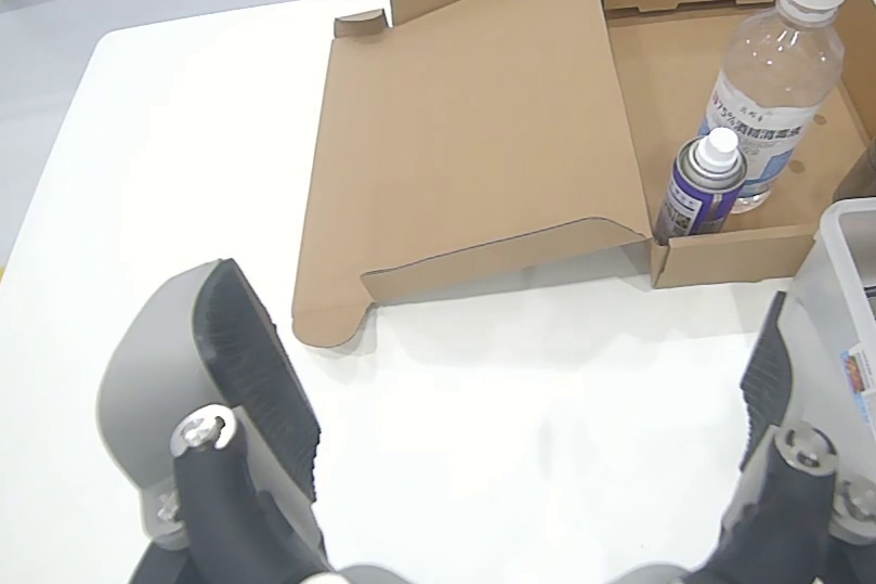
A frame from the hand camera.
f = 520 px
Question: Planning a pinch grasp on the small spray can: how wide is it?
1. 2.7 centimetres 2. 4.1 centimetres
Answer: 2

